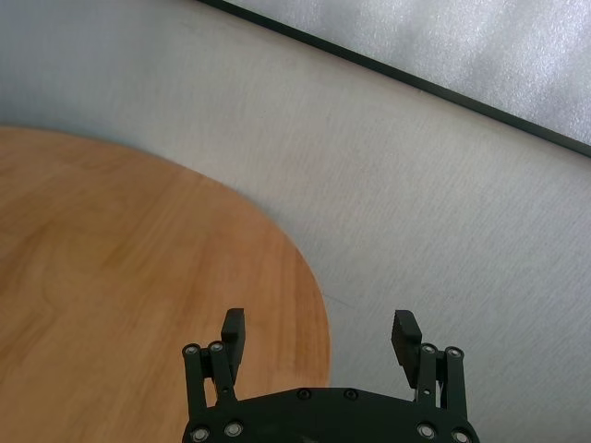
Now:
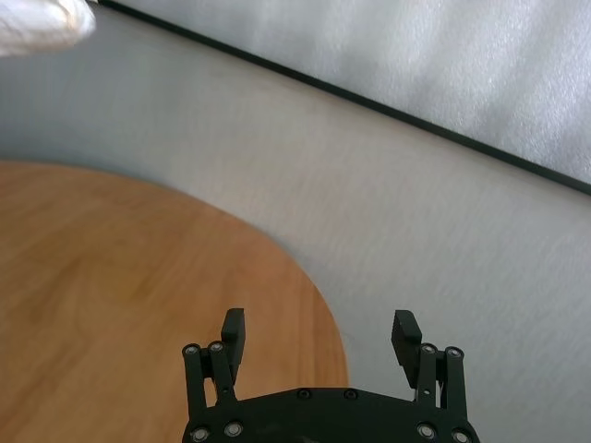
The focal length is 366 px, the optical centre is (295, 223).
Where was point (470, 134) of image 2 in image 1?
[455, 88]
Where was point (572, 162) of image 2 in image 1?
[558, 117]
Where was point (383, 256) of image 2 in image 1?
[366, 217]
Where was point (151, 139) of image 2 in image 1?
[121, 99]
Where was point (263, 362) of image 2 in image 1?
hidden
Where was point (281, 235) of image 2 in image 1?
[262, 198]
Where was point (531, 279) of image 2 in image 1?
[512, 237]
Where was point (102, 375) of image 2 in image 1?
[73, 344]
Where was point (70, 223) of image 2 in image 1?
[35, 189]
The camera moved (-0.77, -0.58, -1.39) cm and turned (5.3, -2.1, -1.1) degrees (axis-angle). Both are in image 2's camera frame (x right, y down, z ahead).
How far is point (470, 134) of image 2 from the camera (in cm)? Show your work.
Same point in image 1: (455, 88)
Lens distortion: small
Corrected for the turn = (455, 88) rotated by (-5.3, 2.1, 1.1) degrees = (469, 127)
Shift in y = 127 - 134 = -7 px, too small to triangulate
Depth ≈ 45.2 cm
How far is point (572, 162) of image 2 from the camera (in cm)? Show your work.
Same point in image 1: (558, 117)
Lens distortion: small
Corrected for the turn = (558, 117) rotated by (-5.3, 2.1, 1.1) degrees = (575, 156)
Shift in y = 156 - 162 = -6 px, too small to triangulate
Depth ≈ 42.7 cm
